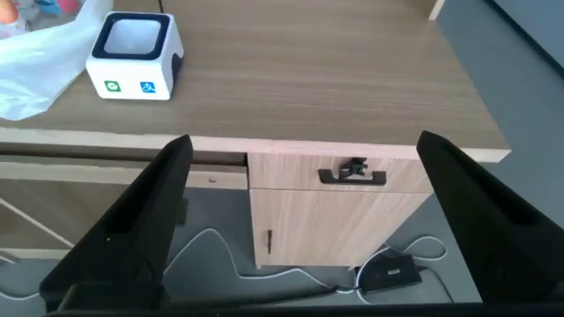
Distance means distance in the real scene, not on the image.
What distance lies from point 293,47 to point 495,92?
188.5cm

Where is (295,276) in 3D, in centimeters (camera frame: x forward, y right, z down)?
(96.1, 4.6, 40.5)

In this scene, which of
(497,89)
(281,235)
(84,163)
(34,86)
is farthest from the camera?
(497,89)

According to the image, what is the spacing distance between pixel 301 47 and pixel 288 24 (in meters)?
0.075

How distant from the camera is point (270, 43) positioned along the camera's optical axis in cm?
49.5

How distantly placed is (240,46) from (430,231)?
3.922 feet

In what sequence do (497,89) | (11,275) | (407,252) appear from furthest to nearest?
(497,89) > (407,252) > (11,275)

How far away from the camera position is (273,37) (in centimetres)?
50.8

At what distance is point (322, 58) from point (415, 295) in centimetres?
95.6

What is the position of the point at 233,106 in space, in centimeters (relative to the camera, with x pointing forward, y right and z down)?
(40.1, -6.8, -6.9)

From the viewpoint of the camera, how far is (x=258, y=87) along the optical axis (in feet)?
1.401

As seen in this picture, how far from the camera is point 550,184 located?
4.724ft

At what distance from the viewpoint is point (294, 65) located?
1.523 ft

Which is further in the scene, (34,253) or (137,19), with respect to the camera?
(34,253)

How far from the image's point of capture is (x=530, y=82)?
6.102 ft

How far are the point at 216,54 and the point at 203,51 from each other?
0.075ft

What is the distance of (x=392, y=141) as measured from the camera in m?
0.384

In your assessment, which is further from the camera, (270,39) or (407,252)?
(407,252)

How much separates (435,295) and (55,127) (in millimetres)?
1211

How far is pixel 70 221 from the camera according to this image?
775mm

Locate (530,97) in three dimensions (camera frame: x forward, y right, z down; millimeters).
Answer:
(1787, 1556, -372)

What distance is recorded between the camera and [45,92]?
356mm

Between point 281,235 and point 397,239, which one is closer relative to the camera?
point 281,235
